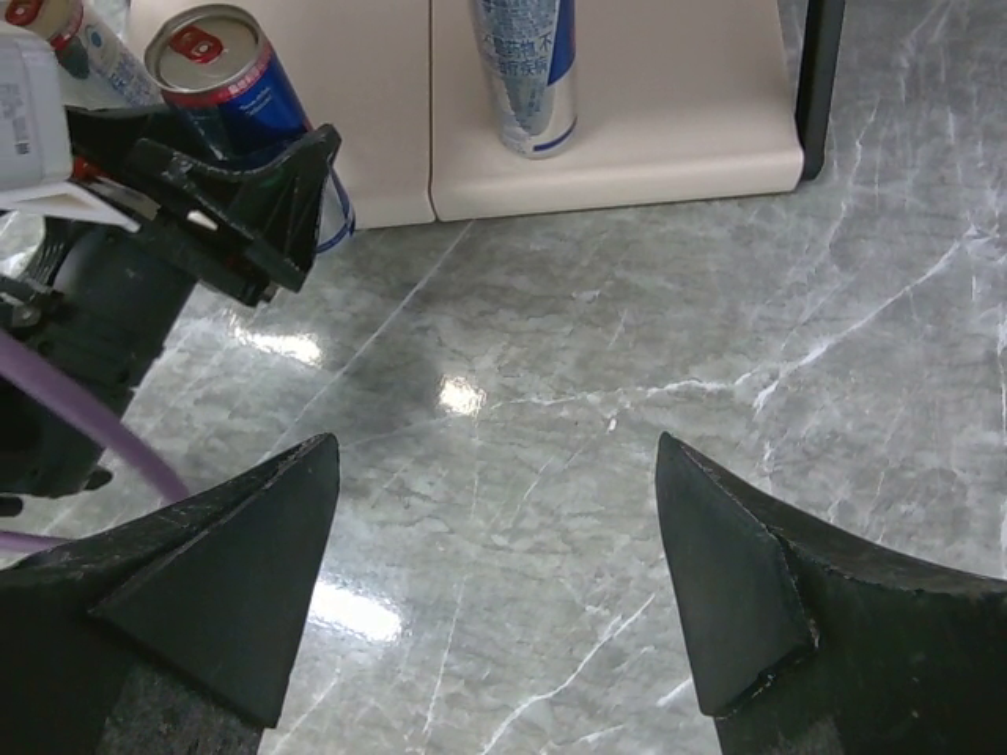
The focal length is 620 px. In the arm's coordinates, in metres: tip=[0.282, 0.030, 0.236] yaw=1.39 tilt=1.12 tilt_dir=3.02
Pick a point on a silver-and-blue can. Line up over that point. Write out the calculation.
Silver-and-blue can: pixel (526, 38)
Going straight down, the gripper lands at: (557, 497)
Gap right in the image ~ -0.005 m
Gap up in the image ~ 0.209 m
Image right, in the arm's axes = (cos(yaw), sin(yaw)) = (cos(1.39), sin(1.39)) = (0.180, 0.984)
Image up, in the arm's axes = (-sin(yaw), cos(yaw)) = (-0.984, 0.180)
Move = gap right * image right + gap up * image up = -0.005 * (0.180, 0.984) + 0.209 * (-0.984, 0.180) = (-0.207, 0.033) m
New position = tip + move = (0.282, 0.030) + (-0.207, 0.033) = (0.075, 0.063) m
Distance to move = sqrt((-0.207)**2 + 0.033**2) = 0.210 m
Lined up already (within 0.02 m)? 0.210 >= 0.02, so no
